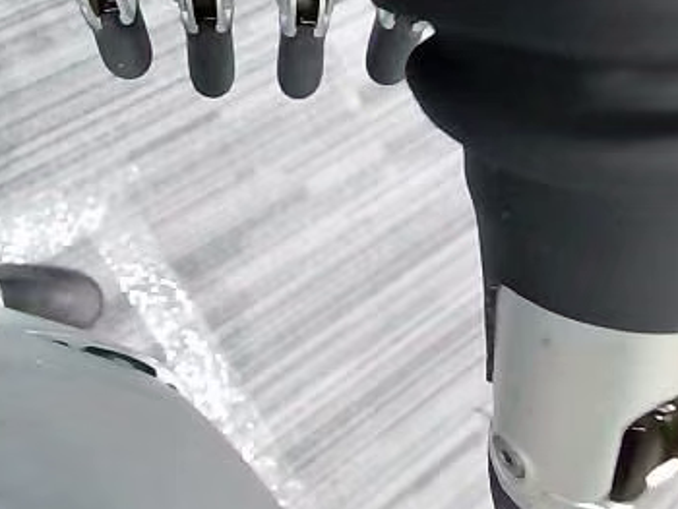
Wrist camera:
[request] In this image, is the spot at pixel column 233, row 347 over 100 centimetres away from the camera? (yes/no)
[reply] no
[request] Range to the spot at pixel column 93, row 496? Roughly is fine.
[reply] 14 centimetres
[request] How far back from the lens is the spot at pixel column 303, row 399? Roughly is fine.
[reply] 63 centimetres
